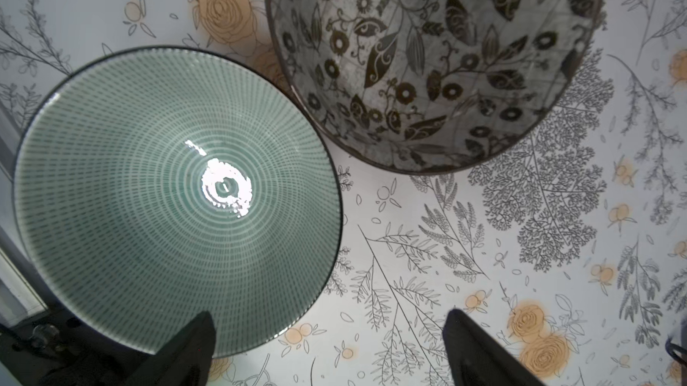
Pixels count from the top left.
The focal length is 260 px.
Relative to my fingers, the green bowl at x=176, y=203 is on my left.
Along the tool axis, the green bowl at x=176, y=203 sits beyond the tool tip by two inches.
